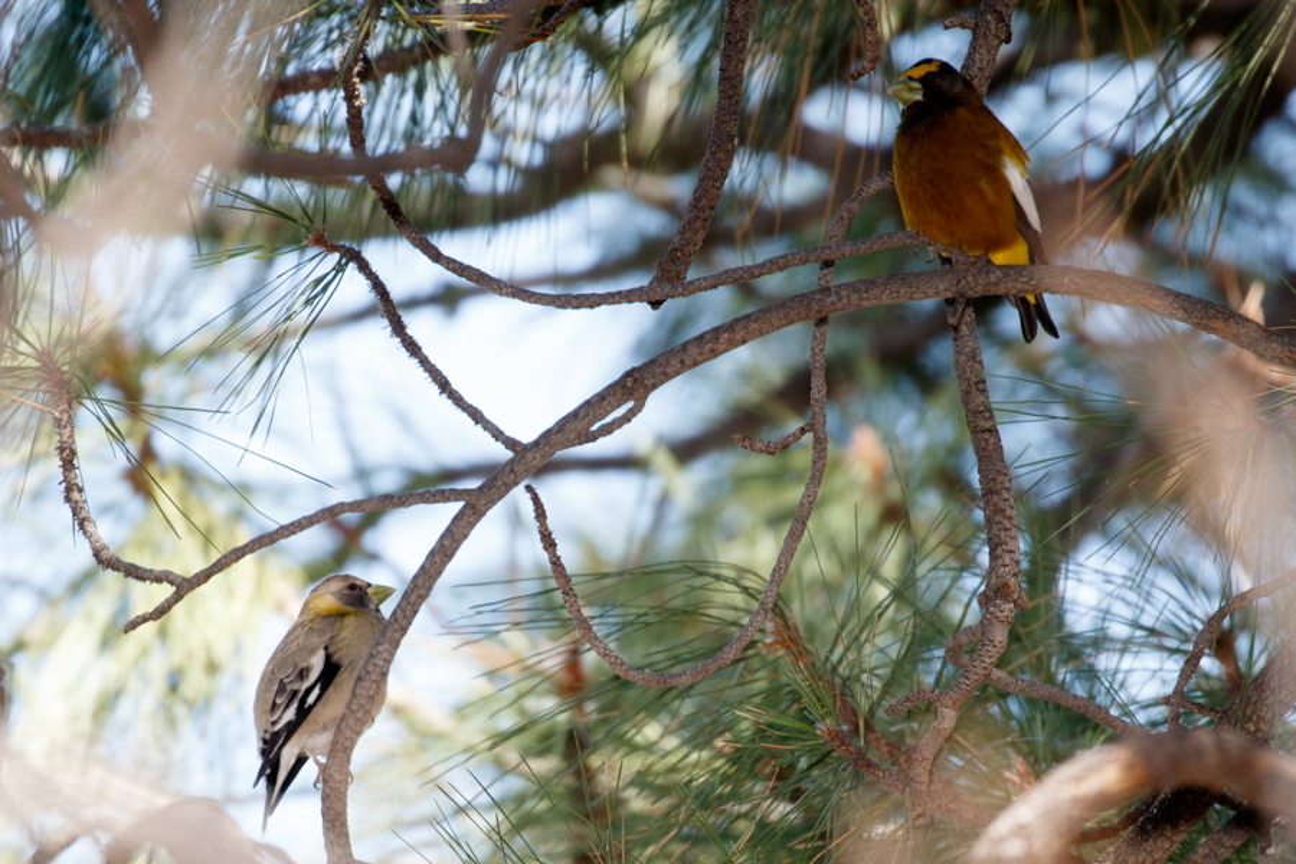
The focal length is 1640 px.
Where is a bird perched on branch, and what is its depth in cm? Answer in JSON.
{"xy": [965, 177], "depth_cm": 89.2}
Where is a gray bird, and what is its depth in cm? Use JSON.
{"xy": [313, 678], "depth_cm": 98.6}
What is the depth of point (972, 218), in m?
0.90
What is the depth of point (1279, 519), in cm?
77.4
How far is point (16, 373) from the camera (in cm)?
76.0
